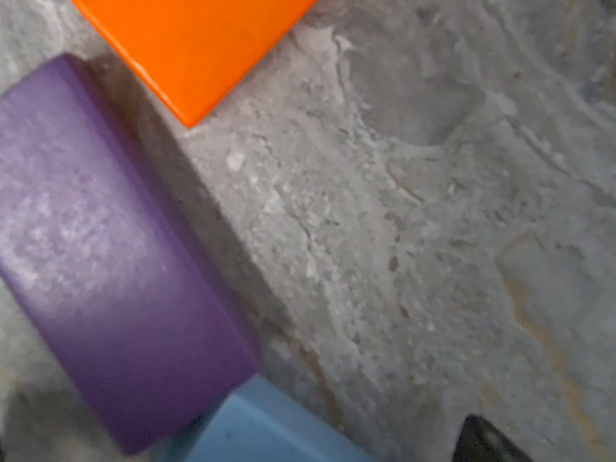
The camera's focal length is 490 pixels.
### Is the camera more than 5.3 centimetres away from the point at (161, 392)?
Yep

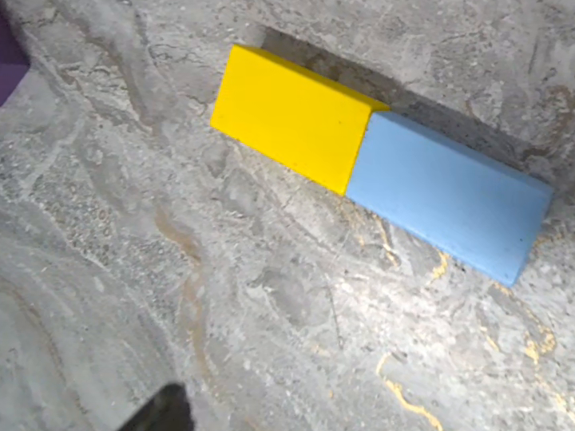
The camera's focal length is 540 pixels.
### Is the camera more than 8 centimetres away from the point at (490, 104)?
Yep

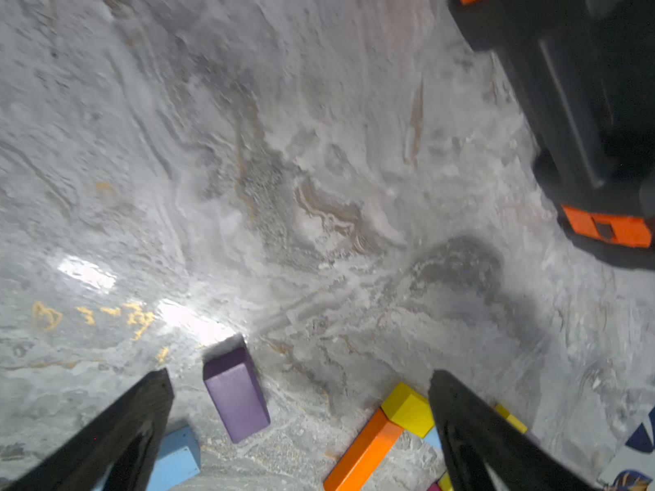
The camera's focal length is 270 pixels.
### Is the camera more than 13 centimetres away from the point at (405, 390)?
Yep

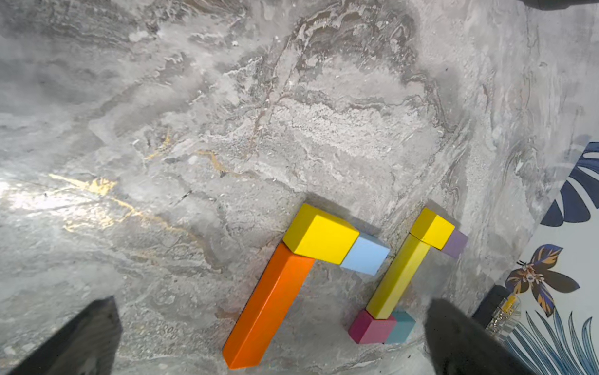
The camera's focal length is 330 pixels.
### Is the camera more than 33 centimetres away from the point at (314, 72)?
Nope

